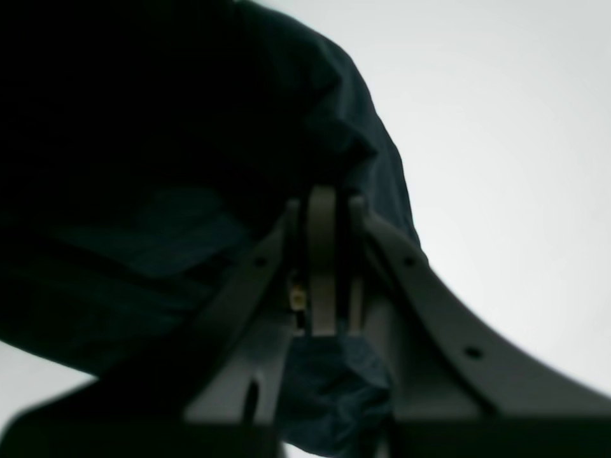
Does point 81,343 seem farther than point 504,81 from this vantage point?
No

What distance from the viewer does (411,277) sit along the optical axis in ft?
0.250

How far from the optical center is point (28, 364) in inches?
9.06

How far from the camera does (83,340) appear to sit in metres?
0.186

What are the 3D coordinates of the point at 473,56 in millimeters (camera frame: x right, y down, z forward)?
(128, -130, 253)

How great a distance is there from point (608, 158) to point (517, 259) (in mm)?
126

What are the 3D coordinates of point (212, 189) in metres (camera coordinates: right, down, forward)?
(-0.049, -0.021, 0.192)

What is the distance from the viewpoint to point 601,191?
28.9cm

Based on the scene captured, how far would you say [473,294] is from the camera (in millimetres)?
279

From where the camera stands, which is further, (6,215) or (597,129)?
(597,129)

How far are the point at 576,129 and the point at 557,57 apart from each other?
0.062 metres

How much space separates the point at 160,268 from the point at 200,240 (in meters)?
0.024

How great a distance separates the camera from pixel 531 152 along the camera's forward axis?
272mm

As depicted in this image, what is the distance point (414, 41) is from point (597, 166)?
0.201m

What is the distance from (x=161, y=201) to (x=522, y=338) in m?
0.308

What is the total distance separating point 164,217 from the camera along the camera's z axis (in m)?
0.190

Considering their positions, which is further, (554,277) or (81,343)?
(554,277)

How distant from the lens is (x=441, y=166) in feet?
0.853

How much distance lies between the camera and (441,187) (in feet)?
0.859

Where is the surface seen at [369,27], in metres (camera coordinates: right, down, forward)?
(0.045, -0.139, 0.238)

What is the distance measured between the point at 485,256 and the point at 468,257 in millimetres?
17
